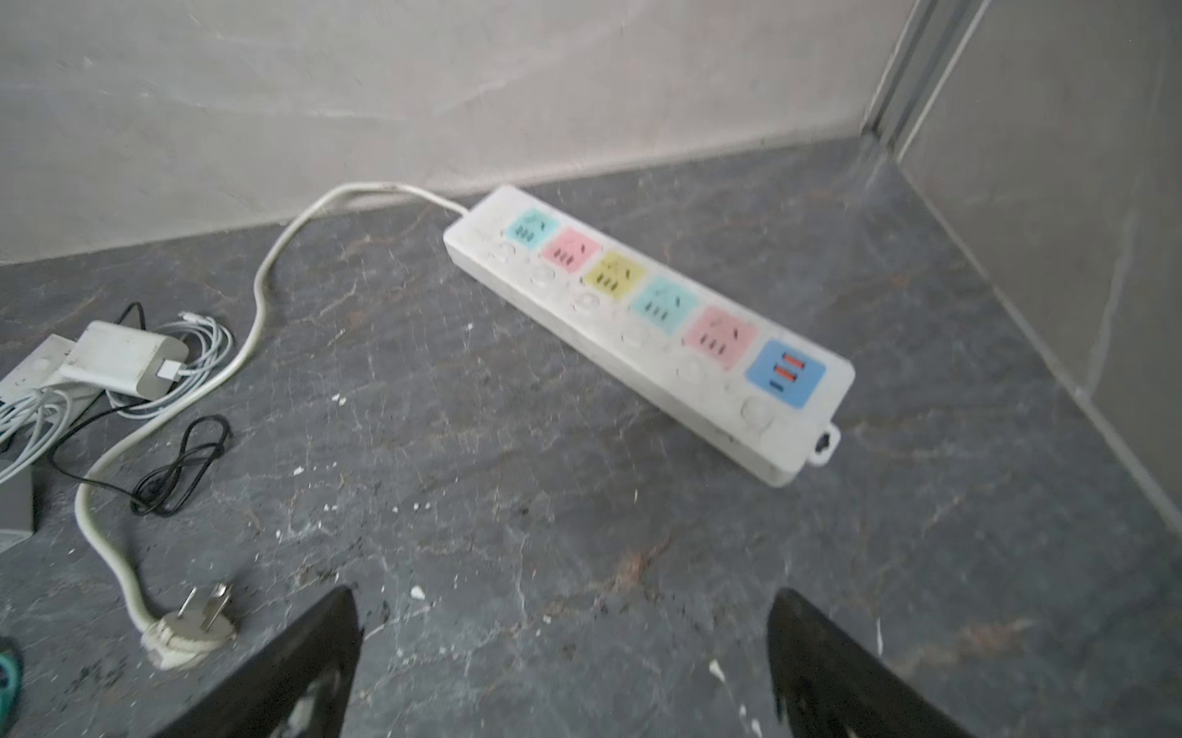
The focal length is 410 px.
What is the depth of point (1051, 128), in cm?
27.9
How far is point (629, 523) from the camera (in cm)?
23.8
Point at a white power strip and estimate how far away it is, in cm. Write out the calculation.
Position in the image: (646, 319)
Edges: (478, 202), (839, 443)
Span in the image = √((839 - 478)² + (443 - 202)²) = 434 px
Actual span ≈ 31.3 cm
Depth = focal length × actual span / span in the image = 410 × 31.3 / 434 = 29.6 cm
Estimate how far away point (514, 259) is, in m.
0.32
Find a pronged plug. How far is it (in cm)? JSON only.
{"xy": [192, 630], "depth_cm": 22.5}
